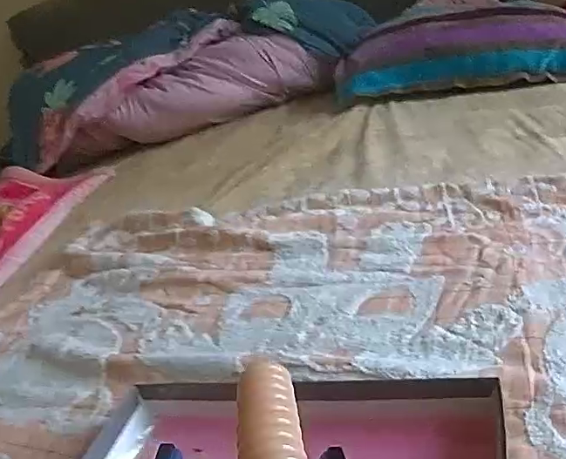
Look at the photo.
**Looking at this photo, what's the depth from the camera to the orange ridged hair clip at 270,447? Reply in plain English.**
The depth of the orange ridged hair clip at 270,447 is 12.4cm.

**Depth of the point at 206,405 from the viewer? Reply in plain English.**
The point at 206,405 has a depth from the camera of 41.8cm.

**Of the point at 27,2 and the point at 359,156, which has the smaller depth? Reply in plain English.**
Between the point at 27,2 and the point at 359,156, the lens is nearest to the point at 359,156.

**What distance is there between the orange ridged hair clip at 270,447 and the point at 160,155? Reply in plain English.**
Going straight from the orange ridged hair clip at 270,447 to the point at 160,155 covers 124.1cm.

